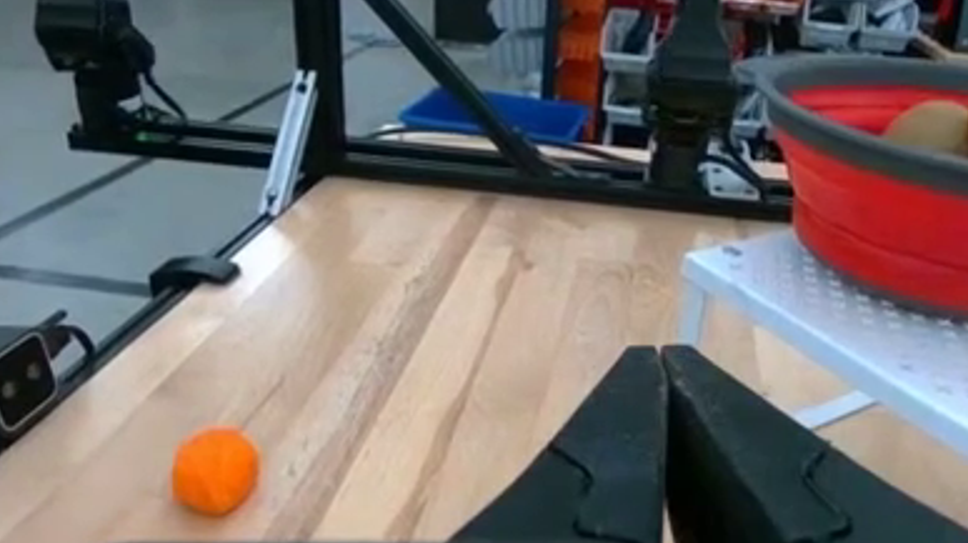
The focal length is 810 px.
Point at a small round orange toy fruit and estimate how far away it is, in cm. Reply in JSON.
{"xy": [218, 461], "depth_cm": 39.8}
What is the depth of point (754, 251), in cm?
40.2
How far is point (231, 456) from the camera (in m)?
0.40
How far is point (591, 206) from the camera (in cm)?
80.7
